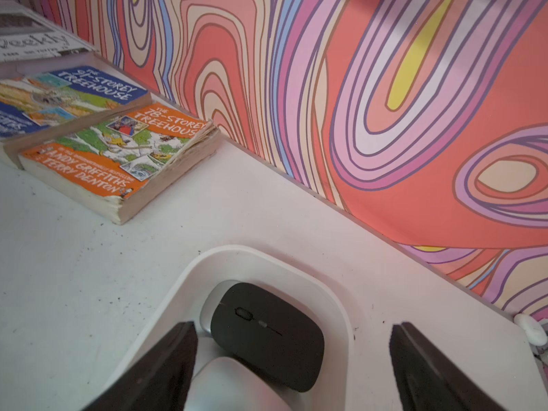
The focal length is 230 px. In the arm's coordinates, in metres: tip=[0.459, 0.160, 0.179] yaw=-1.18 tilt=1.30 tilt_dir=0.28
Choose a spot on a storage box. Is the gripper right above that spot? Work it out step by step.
Storage box: at (258, 256)
Where the gripper would land: (239, 394)
Error right in the picture ≈ -0.004 m
Error up in the picture ≈ 0.103 m
Picture right, in the arm's axes = (cos(yaw), sin(yaw)) = (cos(-1.18), sin(-1.18)) = (0.381, -0.925)
Picture up, in the arm's axes = (-sin(yaw), cos(yaw)) = (0.925, 0.381)
Move = error right × picture right + error up × picture up = -0.004 × (0.381, -0.925) + 0.103 × (0.925, 0.381) = (0.094, 0.043) m
Target = tip + move = (0.459, 0.160) + (0.094, 0.043) = (0.553, 0.203) m
Distance to move = √(0.094² + 0.043²) = 0.103 m
Lined up (within 0.02 m)? 0.103 ≥ 0.02, so no
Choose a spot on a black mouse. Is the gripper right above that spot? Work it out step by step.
Black mouse: at (267, 334)
Where the gripper would land: (239, 394)
Error right in the picture ≈ 0.016 m
Error up in the picture ≈ 0.041 m
Picture right, in the arm's axes = (cos(yaw), sin(yaw)) = (cos(-1.18), sin(-1.18)) = (0.381, -0.925)
Picture up, in the arm's axes = (-sin(yaw), cos(yaw)) = (0.925, 0.381)
Move = error right × picture right + error up × picture up = 0.016 × (0.381, -0.925) + 0.041 × (0.925, 0.381) = (0.044, 0.001) m
Target = tip + move = (0.459, 0.160) + (0.044, 0.001) = (0.503, 0.161) m
Distance to move = √(0.044² + 0.001²) = 0.044 m
Lined up (within 0.02 m)? 0.044 ≥ 0.02, so no
